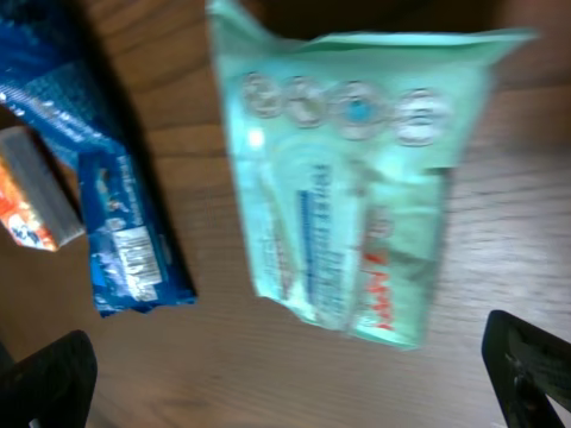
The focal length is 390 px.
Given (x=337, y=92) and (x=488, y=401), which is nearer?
(x=337, y=92)

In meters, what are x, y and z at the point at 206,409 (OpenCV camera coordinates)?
(-0.065, 0.160, 0.314)

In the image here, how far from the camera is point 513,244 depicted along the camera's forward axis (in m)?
0.130

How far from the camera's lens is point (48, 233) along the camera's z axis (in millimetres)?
228

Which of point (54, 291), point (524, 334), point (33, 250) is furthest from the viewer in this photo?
point (54, 291)

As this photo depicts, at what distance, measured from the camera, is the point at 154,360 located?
1.027 ft

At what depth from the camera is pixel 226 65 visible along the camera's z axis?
11.5 centimetres

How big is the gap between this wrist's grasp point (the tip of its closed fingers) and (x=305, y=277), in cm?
4.5

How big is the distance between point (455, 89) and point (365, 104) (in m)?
0.021

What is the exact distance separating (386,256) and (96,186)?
5.41 inches

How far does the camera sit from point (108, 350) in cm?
35.0

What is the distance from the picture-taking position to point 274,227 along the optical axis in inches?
5.45

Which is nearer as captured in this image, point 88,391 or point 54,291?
point 88,391

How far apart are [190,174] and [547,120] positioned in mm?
141

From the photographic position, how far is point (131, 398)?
15.30 inches

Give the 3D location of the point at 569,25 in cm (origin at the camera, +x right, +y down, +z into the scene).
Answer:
(7.0, -4.7, 9.6)

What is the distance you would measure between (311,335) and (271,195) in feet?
0.338

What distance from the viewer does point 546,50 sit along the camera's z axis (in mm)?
100

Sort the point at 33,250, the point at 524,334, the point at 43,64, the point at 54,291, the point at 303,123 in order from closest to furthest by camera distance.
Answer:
1. the point at 524,334
2. the point at 303,123
3. the point at 43,64
4. the point at 33,250
5. the point at 54,291

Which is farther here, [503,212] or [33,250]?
[33,250]

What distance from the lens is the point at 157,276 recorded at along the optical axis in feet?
0.674

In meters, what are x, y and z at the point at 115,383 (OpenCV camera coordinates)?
(-0.172, 0.172, 0.385)

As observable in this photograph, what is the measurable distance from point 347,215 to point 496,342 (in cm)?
4.8

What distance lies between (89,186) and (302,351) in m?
0.140

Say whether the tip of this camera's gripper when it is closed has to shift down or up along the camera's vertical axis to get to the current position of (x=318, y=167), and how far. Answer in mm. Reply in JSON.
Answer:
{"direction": "up", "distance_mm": 48}

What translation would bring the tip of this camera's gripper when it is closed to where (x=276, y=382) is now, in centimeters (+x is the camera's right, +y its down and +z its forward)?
(-0.3, 7.1, 14.8)

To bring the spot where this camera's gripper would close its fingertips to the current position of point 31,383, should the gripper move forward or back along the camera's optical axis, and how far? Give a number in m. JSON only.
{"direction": "back", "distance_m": 0.023}
